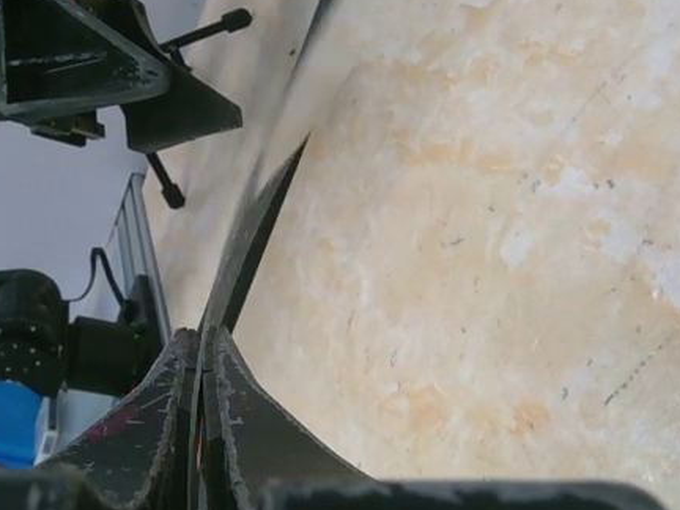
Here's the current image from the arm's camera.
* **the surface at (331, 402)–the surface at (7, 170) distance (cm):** 60.4
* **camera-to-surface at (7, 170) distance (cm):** 74.5
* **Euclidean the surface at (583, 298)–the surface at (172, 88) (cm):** 28.3
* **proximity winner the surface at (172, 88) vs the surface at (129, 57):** surface at (129, 57)
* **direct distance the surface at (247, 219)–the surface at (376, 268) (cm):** 15.9
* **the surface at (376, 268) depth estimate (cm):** 30.1
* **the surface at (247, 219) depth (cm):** 43.8
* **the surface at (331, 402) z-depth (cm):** 31.0
